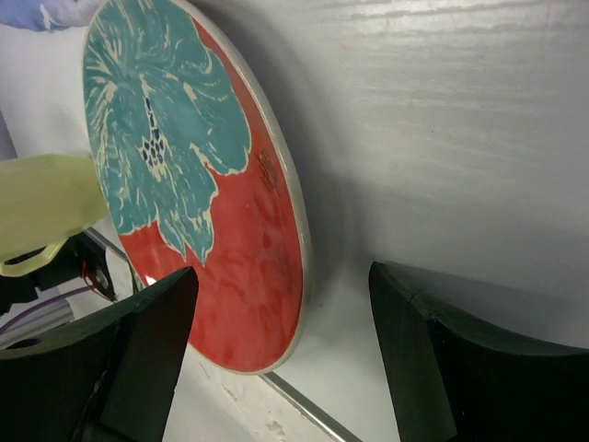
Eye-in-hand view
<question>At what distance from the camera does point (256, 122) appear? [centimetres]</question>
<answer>13.1 centimetres</answer>
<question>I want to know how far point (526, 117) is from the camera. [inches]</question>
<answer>3.7 inches</answer>
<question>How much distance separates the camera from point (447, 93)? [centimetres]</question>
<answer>10.4 centimetres</answer>
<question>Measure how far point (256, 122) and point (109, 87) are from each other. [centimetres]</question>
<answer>14.8 centimetres</answer>
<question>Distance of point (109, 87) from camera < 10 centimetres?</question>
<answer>no</answer>
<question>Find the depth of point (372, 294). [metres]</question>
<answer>0.141 metres</answer>
